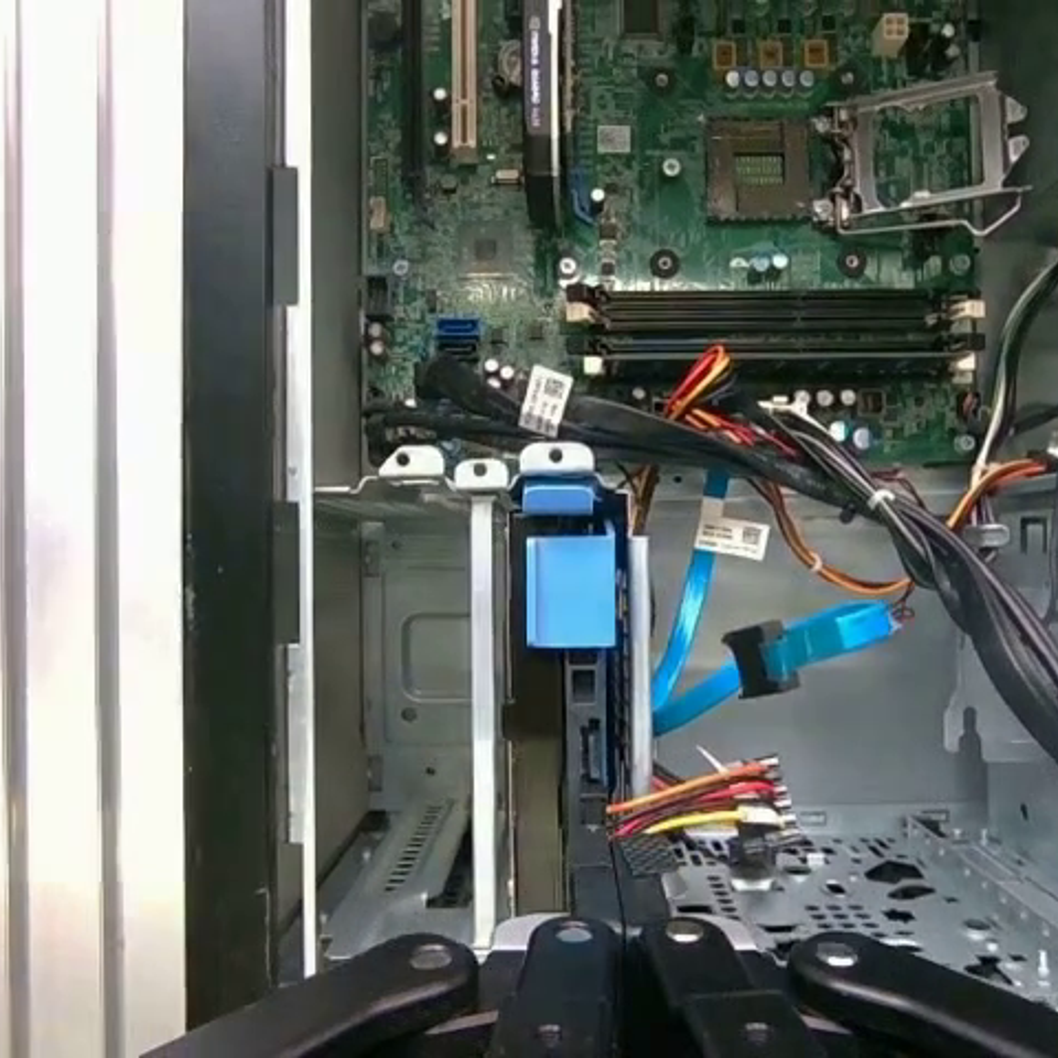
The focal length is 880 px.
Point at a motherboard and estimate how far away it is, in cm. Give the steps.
Pixel: (602, 203)
Opposite edges: (364, 232), (973, 232)
Size in pixels = 973 - 364 = 609 px
Physical size ≈ 24.2 cm
Distance = focal length · physical size / size in pixels = 880 · 24.2 / 609 = 35.0 cm
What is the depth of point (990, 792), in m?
0.345
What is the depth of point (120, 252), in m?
0.368
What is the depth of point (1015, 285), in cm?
35.8
